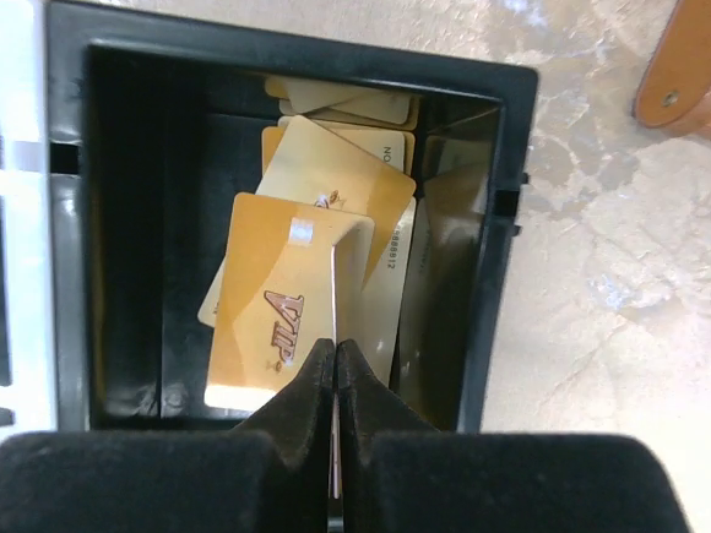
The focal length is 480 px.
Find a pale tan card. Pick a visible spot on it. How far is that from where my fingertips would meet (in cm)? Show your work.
Where the fingertips would meet: at (336, 350), depth ≈ 15.0 cm
Pale tan card: at (296, 267), depth ≈ 18.4 cm
Forward = object depth - fingertip depth = 18.4 - 15.0 = 3.4 cm
Right of the fingertips ≈ -1.6 cm
Down from the fingertips ≈ -2.8 cm
Distance = √(forward² + right² + down²) = √(3.4² + (-1.6)² + (-2.8)²) = 4.7 cm
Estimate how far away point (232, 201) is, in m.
0.186
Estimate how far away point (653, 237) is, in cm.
22.2
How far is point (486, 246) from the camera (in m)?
0.133
